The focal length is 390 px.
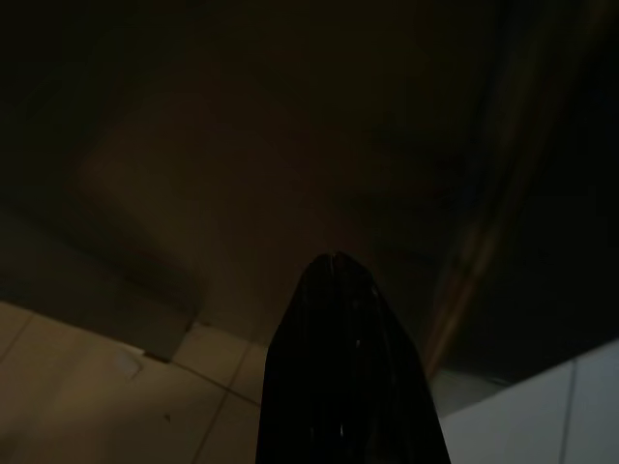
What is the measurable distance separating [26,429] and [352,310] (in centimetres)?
111.9

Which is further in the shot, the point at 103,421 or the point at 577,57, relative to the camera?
the point at 103,421

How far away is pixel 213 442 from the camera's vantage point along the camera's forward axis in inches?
31.47

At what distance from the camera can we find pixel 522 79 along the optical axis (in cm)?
8.0

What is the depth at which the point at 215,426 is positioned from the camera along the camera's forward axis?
2.664 ft

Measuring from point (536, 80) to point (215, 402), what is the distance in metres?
0.888

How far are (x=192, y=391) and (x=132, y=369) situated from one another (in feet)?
0.545

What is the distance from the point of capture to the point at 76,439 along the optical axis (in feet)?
2.776

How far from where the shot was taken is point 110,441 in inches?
32.80

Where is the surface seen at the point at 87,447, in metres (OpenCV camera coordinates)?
(-0.483, 0.468, 0.836)

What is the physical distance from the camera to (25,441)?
0.864 meters

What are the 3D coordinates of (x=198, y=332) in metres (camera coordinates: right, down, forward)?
(-0.259, 0.233, 0.908)

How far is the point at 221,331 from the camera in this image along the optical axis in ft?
2.937

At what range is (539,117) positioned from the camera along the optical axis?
84 millimetres

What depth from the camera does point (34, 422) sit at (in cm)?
88.0

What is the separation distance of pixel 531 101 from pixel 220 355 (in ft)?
2.903

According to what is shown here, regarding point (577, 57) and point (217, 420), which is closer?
point (577, 57)

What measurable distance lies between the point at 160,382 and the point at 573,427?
82.4 cm

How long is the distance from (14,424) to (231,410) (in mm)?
522

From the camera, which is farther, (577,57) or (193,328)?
(193,328)

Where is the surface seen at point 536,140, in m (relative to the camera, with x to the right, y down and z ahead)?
(0.052, -0.021, 0.087)
